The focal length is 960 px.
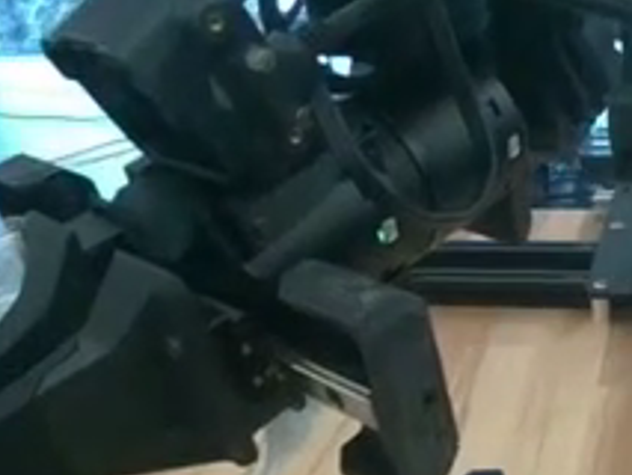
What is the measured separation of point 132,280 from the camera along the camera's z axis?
23.8 centimetres

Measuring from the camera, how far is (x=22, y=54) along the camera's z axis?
17.818 ft

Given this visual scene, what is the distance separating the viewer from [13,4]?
5.34 meters

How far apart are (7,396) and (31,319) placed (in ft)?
0.08

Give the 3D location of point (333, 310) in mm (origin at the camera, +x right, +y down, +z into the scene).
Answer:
(4, 15, 205)

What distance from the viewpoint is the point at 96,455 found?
0.24 meters

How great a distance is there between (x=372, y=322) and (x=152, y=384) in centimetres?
6.7

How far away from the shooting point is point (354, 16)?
265mm

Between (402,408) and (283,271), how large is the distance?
55 millimetres

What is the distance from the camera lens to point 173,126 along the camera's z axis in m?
0.24

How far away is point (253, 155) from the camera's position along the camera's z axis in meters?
0.25

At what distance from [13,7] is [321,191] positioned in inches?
213.33

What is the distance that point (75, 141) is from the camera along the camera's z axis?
4.39 m

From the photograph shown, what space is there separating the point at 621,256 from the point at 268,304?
462 millimetres

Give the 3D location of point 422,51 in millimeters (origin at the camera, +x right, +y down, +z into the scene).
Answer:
(31, -53, 280)

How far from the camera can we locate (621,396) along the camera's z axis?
0.53m

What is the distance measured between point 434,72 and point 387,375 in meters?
0.12

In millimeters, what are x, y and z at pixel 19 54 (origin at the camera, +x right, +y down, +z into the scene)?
(-1488, -927, 5436)
